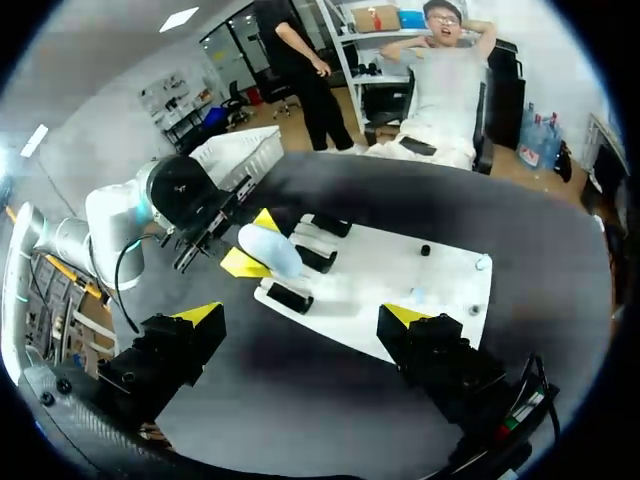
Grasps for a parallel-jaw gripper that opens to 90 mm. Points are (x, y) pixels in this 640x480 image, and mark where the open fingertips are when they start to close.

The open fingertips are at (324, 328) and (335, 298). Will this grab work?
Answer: No

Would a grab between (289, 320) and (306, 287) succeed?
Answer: Yes

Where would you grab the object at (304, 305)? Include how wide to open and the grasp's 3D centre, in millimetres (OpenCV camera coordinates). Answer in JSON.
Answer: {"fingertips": [[285, 316], [300, 287]], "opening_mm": 43, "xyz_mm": [-20, 86, 258]}

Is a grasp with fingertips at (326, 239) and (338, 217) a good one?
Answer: Yes

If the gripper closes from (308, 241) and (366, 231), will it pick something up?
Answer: No

